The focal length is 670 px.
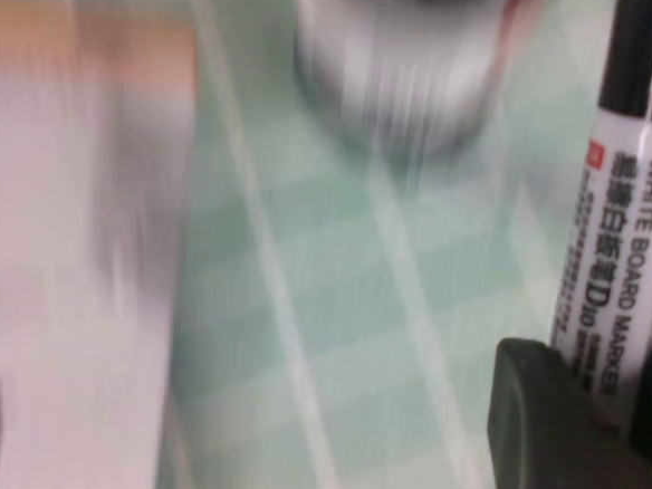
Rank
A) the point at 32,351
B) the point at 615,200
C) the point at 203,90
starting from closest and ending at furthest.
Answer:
the point at 615,200, the point at 32,351, the point at 203,90

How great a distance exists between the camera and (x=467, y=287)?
0.26 m

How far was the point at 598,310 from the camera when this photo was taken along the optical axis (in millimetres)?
103

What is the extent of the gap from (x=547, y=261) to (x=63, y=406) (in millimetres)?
180

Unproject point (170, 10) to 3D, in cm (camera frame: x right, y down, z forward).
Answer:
(-6.4, -9.6, 28.0)

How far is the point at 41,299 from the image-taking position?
0.21 m

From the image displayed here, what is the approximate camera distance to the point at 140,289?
218 millimetres

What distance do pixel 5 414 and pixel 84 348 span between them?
2.9cm

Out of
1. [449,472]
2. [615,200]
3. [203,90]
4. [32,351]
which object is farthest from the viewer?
[203,90]

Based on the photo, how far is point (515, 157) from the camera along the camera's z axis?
0.27 meters

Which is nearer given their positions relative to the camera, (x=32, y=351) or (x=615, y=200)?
(x=615, y=200)

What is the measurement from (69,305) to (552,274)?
0.574 feet

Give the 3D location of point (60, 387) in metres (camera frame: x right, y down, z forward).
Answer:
(-0.081, 0.044, 0.208)

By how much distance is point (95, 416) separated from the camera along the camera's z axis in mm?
207

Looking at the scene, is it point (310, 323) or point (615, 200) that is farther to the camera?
point (310, 323)

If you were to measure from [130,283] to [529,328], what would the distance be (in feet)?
0.48

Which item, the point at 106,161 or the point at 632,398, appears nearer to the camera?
the point at 632,398

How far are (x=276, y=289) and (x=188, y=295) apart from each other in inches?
1.31

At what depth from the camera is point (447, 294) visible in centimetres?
25.9

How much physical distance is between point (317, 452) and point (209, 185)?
0.11 m

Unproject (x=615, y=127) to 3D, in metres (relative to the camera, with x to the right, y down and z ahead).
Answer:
(0.040, -0.016, 0.094)

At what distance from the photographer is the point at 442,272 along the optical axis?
26.1 cm

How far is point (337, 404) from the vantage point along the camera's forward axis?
247mm
